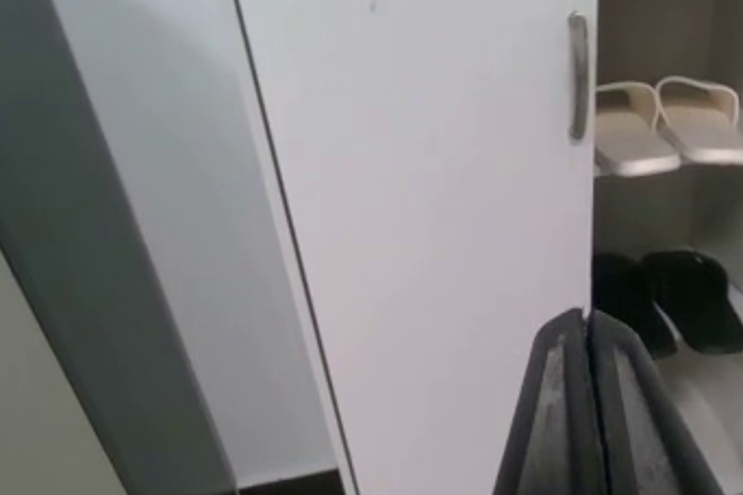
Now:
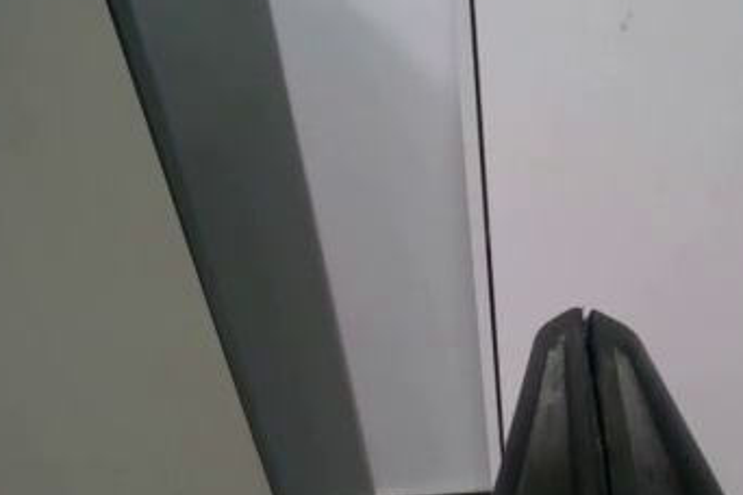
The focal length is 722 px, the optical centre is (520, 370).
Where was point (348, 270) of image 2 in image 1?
[176, 265]
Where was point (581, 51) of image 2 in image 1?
[339, 32]
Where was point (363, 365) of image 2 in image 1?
[206, 358]
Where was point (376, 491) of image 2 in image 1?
[237, 482]
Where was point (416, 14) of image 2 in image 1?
[206, 14]
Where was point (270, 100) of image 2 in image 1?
[67, 102]
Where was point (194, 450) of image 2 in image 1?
[30, 440]
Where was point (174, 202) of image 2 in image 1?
out of view
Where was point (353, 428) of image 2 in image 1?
[203, 420]
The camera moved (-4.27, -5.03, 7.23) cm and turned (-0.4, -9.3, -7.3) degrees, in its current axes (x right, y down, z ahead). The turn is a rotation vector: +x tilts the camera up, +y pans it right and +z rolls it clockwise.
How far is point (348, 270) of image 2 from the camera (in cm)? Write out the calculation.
Match in image 1: (176, 265)
Lens distortion: small
Without the rotation = (176, 265) rotated by (0.4, 9.3, 7.3) degrees = (325, 233)
Disparity in y = 233 - 270 = -37 px
Pixels from centre = 233 - 370 = -137 px
Depth = (focal length * move down - pixels from centre * move ahead) / disparity = (722 * (-5.03) - (-137) * 7.23) / (-37) = (-3631.66 - (-990.51)) / (-37) = -2641.15 / (-37) = 71.4 cm
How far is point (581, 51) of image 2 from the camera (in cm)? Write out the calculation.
Match in image 1: (339, 32)
Lens distortion: small
Without the rotation = (339, 32) rotated by (0.4, 9.3, 7.3) degrees = (502, 21)
Disparity in x = 502 - 581 = -79 px
Pixels from centre = 502 - 520 = -18 px
Depth = (focal length * move right - pixels from centre * move ahead) / disparity = (722 * (-4.27) - (-18) * 7.23) / (-79) = (-3082.94 - (-130.14)) / (-79) = -2952.8 / (-79) = 37.4 cm
